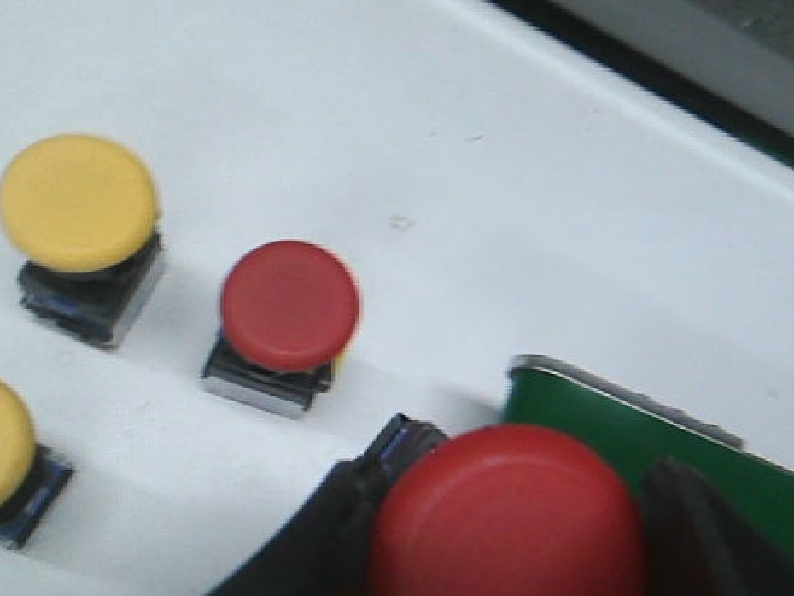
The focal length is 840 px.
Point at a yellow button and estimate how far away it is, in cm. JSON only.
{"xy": [77, 200], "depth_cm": 21.5}
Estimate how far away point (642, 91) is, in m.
0.390
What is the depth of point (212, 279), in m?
0.297
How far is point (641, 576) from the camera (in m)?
0.115
